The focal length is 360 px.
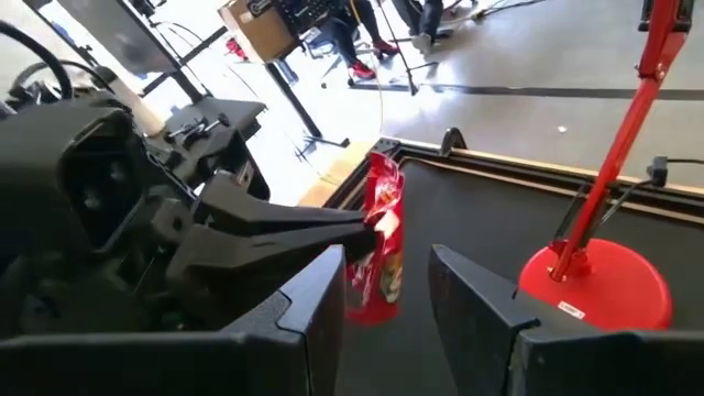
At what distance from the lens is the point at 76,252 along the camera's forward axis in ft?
0.45

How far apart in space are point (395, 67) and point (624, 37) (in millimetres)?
1687

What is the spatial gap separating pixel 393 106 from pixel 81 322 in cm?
276.7

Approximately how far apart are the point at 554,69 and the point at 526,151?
28.54 inches

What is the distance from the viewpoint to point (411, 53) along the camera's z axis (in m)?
3.28

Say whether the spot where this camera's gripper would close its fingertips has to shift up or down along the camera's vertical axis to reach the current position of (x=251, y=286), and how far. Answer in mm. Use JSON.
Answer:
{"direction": "down", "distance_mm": 19}

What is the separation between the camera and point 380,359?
0.49 meters

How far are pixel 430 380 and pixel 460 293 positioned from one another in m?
0.42

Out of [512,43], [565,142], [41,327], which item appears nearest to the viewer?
[41,327]

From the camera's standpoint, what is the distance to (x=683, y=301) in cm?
37.4

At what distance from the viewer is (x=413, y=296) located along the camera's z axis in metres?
0.53

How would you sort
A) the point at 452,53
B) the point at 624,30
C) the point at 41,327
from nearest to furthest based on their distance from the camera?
the point at 41,327 < the point at 624,30 < the point at 452,53

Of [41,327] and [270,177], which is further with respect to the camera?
[270,177]

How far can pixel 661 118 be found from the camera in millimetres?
1544

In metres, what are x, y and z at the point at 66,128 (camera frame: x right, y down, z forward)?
(-0.108, -0.026, 0.130)

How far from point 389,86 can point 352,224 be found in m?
3.03

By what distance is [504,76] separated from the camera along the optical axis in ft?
7.68

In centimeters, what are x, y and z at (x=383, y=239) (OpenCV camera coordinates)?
(1.0, 1.7, 14.7)

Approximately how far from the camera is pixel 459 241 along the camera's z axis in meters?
0.56

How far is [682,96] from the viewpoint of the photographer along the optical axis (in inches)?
62.07

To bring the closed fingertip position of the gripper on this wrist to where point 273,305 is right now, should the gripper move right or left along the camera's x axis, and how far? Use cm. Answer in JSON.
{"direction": "left", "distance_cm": 2.7}

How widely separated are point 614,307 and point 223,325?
1.324ft

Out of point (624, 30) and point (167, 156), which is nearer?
point (167, 156)

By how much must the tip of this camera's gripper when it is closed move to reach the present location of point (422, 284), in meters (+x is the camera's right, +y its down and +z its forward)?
(0.086, 0.111, 0.429)

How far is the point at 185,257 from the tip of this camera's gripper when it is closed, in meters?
0.08

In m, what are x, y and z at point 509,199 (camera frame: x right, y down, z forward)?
(0.241, 0.002, 0.570)

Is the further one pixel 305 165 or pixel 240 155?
pixel 305 165
